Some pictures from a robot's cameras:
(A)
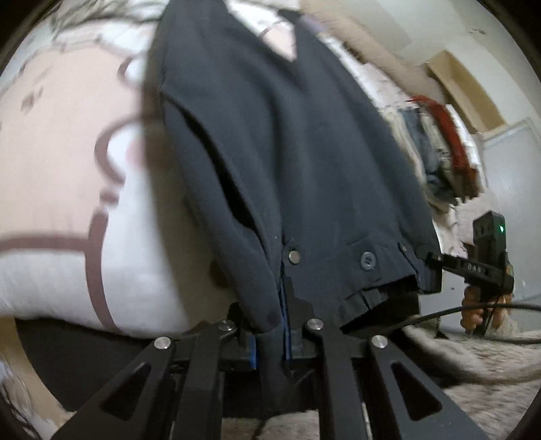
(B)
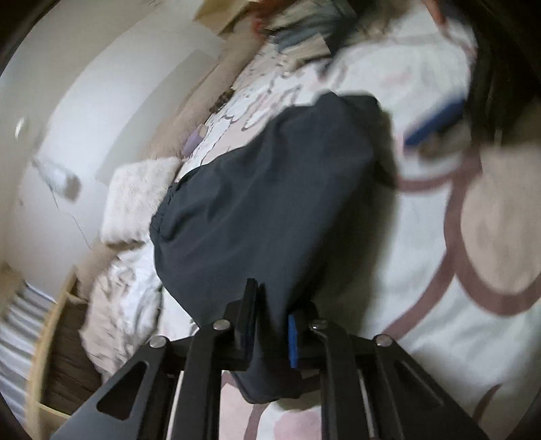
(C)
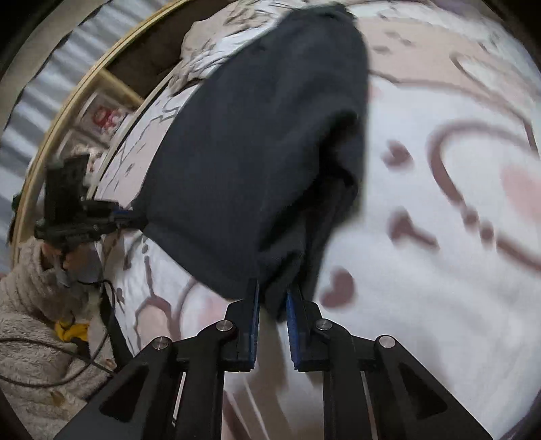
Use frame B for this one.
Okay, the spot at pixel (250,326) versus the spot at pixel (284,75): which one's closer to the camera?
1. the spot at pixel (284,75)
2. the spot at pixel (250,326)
2

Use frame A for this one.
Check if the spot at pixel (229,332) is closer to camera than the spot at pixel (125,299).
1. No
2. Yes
2

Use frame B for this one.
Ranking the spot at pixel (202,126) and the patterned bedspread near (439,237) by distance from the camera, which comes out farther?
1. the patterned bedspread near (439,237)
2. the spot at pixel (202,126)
2

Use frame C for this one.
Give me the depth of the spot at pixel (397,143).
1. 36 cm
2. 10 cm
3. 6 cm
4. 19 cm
2

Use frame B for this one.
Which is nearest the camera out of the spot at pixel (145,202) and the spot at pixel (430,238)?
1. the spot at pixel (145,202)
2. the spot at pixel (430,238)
2

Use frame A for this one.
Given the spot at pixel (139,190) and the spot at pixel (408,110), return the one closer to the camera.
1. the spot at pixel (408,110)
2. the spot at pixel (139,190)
2

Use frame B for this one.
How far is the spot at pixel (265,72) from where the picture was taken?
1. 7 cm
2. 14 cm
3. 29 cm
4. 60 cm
4

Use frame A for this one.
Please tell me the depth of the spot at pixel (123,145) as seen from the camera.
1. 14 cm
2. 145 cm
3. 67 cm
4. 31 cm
1

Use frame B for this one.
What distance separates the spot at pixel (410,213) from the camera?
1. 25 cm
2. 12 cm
2

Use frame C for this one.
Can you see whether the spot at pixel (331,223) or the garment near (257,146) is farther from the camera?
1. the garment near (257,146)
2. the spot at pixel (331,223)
1

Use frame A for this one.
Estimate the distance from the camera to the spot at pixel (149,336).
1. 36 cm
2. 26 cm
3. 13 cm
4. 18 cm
3

